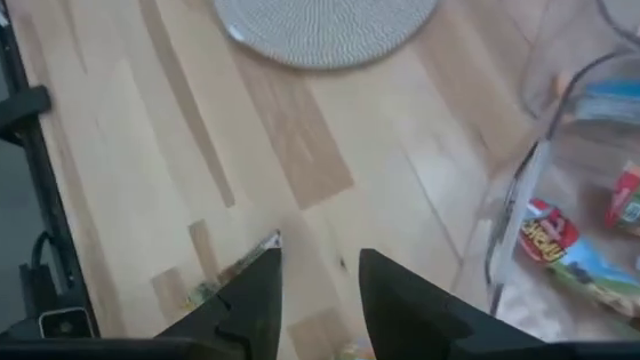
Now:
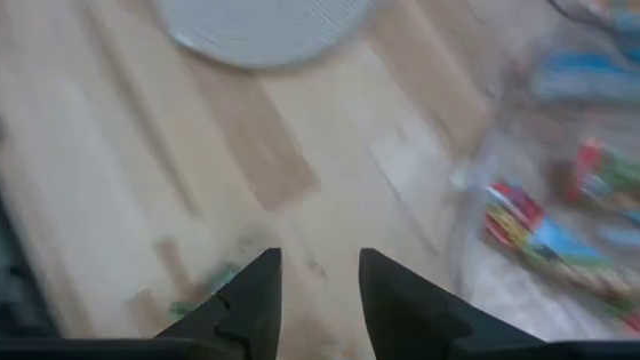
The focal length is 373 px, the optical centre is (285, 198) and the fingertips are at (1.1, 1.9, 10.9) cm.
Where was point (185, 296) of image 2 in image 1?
[213, 278]
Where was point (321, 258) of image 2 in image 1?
[348, 256]
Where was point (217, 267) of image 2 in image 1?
[247, 253]
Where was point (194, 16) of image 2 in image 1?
[249, 13]
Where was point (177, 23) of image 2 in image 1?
[230, 18]
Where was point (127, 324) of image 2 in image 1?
[153, 300]
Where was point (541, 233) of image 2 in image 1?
[575, 253]
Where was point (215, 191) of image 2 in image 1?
[252, 181]
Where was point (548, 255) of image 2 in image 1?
[579, 274]
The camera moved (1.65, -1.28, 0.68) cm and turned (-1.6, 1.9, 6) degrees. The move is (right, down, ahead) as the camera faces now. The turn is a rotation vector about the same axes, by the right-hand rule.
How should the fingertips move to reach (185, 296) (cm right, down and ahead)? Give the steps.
Match in image 1: (213, 278)
Lens distortion: small
With the camera's turn undone = (213, 278) rotated by (1.6, -1.9, -6) degrees = (209, 275)
Shift in x = 209 - 185 = 24 px
Pixels from centre = 209 - 285 = -76 px
Depth = (focal length · move right - pixels from centre · move ahead) / shift = (373 · 1.65 - (-76) · 0.68) / 24 = (615.45 - (-51.68)) / 24 = 667.13 / 24 = 27.8 cm
Right of the camera = (x - centre x) · depth / focal length = (185 - 285) · 27.8 / 373 = -7.5 cm
Down from the camera = (y - centre y) · depth / focal length = (296 - 198) · 27.8 / 373 = 7.3 cm
Offset = (right, down, depth) - fingertips = (-7.5, 7.3, 27.8) - (1.1, 1.9, 10.9) = (-8.6, 5.4, 16.9) cm
Between the fingers? no
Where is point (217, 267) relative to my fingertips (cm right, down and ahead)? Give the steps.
Match in image 1: (247, 253)
Lens distortion: small
With the camera's turn undone = (247, 253) rotated by (1.6, -1.9, -6) degrees = (240, 247)
Shift in x = 240 - 217 = 23 px
Pixels from centre = 240 - 285 = -45 px
Depth = (focal length · move right - pixels from centre · move ahead) / shift = (373 · 1.65 - (-45) · 0.68) / 23 = (615.45 - (-30.6)) / 23 = 646.05 / 23 = 28.1 cm
Right of the camera = (x - centre x) · depth / focal length = (217 - 285) · 28.1 / 373 = -5.1 cm
Down from the camera = (y - centre y) · depth / focal length = (267 - 198) · 28.1 / 373 = 5.2 cm
Offset = (right, down, depth) - fingertips = (-5.1, 5.2, 28.1) - (1.1, 1.9, 10.9) = (-6.2, 3.3, 17.2) cm
Between the fingers? no
